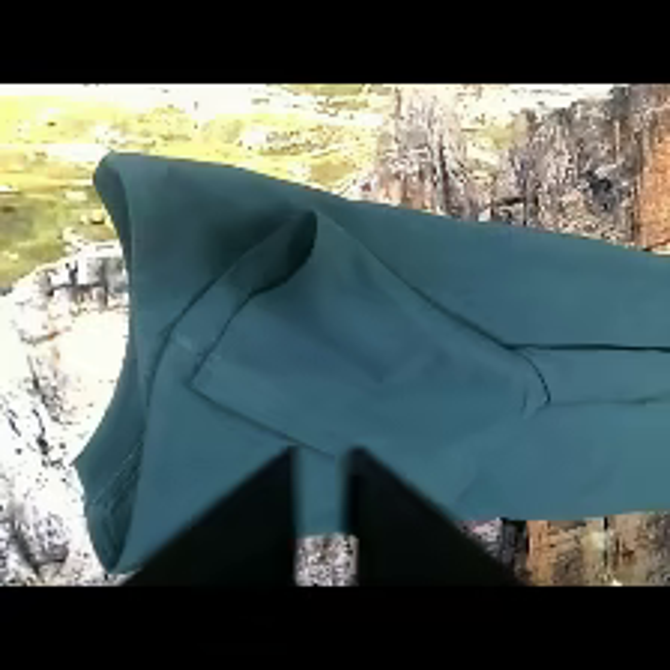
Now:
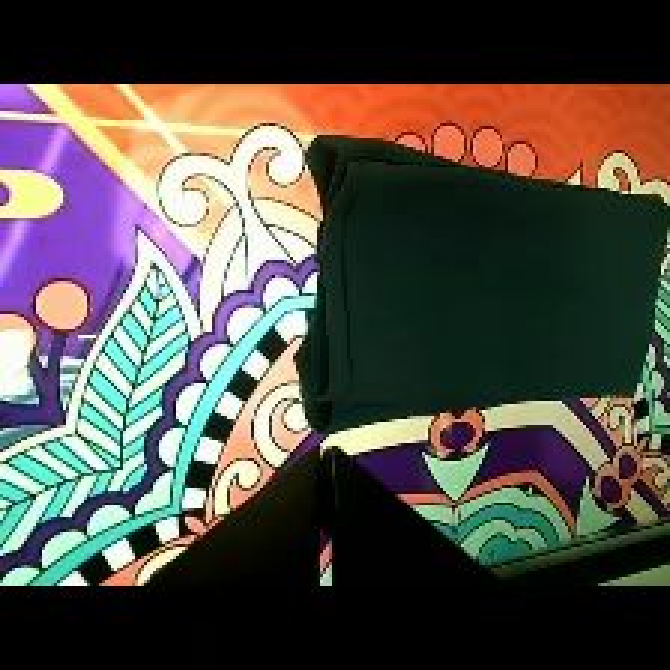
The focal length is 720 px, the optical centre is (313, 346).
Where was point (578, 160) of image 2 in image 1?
out of view
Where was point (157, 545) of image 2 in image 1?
out of view
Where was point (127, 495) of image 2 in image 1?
out of view
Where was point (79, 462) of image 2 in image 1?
out of view
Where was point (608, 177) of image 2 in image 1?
out of view
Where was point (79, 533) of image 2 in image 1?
out of view
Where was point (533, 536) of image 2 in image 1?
out of view
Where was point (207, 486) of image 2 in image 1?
out of view
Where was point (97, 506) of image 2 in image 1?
out of view
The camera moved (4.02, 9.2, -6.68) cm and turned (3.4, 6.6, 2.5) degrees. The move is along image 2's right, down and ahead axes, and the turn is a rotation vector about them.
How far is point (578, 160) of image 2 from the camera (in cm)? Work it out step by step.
Same point in image 1: out of view, so can't triangulate
Estimated depth ≈ 38.0 cm
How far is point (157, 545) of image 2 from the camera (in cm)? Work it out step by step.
Same point in image 1: out of view, so can't triangulate
Estimated depth ≈ 31.2 cm
